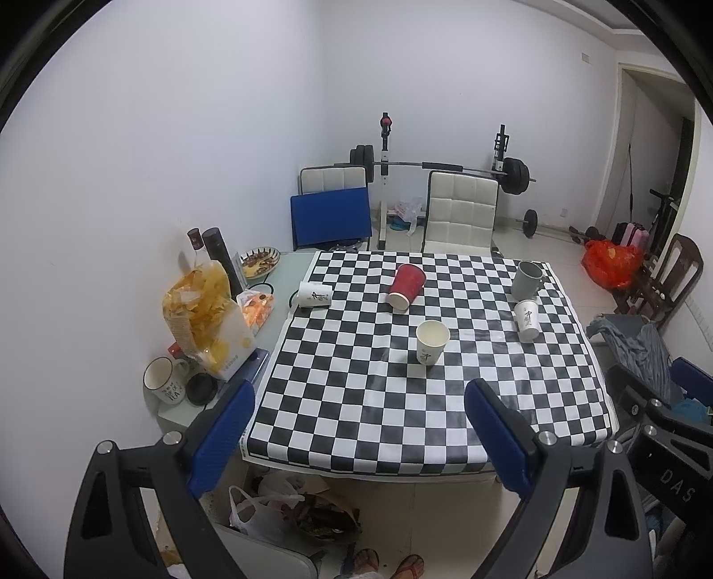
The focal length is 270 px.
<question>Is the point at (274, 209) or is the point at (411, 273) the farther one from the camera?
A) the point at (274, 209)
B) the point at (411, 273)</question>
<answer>A) the point at (274, 209)</answer>
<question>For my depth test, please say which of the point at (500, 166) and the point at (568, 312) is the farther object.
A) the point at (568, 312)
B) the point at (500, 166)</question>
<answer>B) the point at (500, 166)</answer>
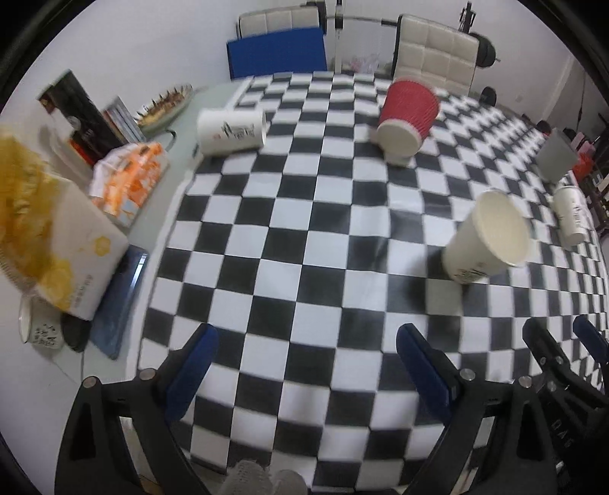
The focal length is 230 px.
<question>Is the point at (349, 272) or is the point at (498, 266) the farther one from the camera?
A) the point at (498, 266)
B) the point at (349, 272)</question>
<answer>B) the point at (349, 272)</answer>
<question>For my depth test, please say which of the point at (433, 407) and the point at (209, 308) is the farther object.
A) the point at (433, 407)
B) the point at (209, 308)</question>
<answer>B) the point at (209, 308)</answer>
